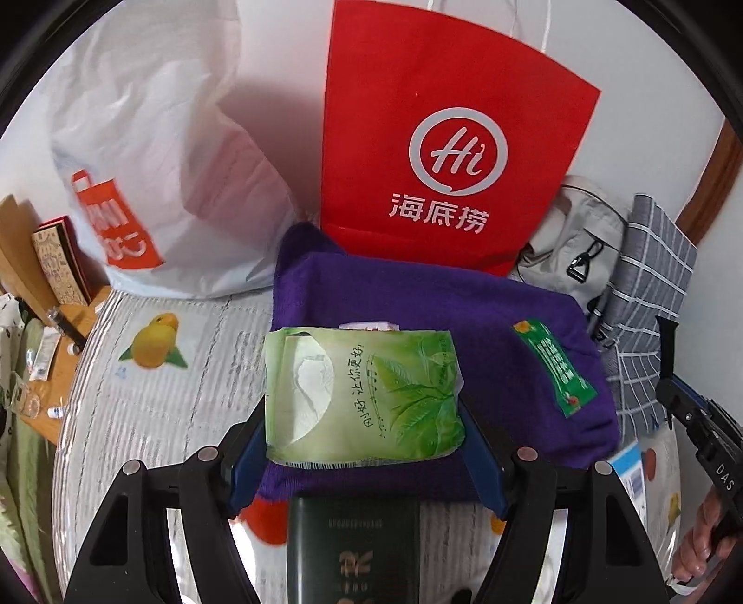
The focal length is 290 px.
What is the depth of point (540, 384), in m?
0.254
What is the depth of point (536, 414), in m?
0.240
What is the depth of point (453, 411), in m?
0.099
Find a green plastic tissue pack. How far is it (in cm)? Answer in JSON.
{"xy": [362, 395], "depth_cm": 9.5}
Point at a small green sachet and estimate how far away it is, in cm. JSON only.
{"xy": [555, 367], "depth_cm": 26.3}
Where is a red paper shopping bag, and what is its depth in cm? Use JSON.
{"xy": [446, 140], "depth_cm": 18.7}
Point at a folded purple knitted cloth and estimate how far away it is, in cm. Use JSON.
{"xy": [511, 325], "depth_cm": 29.8}
